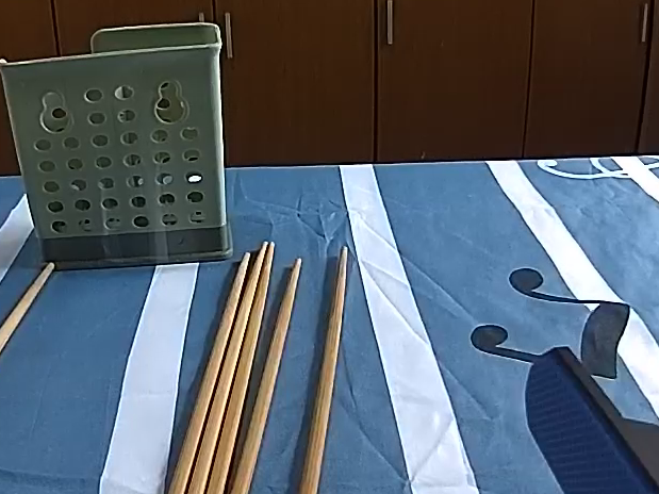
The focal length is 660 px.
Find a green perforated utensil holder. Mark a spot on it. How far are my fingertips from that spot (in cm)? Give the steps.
Where the fingertips would meet: at (261, 352), depth ≈ 12.9 cm
Green perforated utensil holder: at (117, 130), depth ≈ 38.8 cm
Ahead = object depth - fingertip depth = 38.8 - 12.9 = 25.9 cm
Right of the fingertips ≈ -8.4 cm
Down from the fingertips ≈ -6.1 cm
Total distance = √(ahead² + right² + down²) = √(25.9² + (-8.4)² + (-6.1)²) = 27.9 cm
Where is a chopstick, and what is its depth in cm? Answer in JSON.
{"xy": [336, 313], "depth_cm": 36.5}
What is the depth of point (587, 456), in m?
0.084
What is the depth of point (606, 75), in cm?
159.3
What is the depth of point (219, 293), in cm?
39.4
